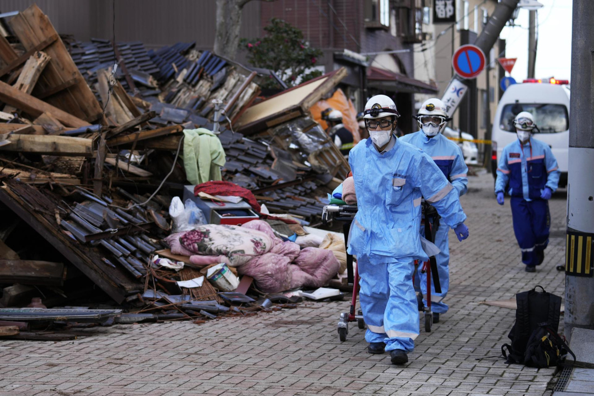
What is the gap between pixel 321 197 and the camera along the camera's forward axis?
1260cm

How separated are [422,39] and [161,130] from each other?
81.1ft

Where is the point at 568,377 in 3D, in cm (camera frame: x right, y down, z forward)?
(177, 117, 535)

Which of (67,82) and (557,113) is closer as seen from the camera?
(67,82)

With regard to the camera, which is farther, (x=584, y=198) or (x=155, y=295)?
(x=155, y=295)

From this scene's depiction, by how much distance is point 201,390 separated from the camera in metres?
5.06

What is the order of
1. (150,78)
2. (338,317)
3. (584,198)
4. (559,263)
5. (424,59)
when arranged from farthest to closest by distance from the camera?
1. (424,59)
2. (150,78)
3. (559,263)
4. (338,317)
5. (584,198)

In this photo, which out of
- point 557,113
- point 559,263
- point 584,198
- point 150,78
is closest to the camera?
point 584,198

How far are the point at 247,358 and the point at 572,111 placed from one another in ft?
10.2

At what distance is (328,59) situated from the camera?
2375 cm

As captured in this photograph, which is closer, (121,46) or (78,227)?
(78,227)

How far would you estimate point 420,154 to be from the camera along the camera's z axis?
5.98 m

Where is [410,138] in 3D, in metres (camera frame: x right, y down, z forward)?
(1.05, -0.55, 7.58)

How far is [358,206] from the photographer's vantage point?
20.0 ft

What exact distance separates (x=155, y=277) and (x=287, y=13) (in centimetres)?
1782

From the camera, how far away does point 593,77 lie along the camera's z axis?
624 cm

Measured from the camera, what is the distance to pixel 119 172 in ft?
32.6

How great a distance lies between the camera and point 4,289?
23.7ft

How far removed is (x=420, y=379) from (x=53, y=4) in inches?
641

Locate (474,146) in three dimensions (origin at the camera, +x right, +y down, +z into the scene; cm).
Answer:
(735, -213, 3400)

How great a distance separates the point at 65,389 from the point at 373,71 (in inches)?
915

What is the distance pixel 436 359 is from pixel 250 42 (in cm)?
1631

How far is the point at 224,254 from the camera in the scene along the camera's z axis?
26.6ft
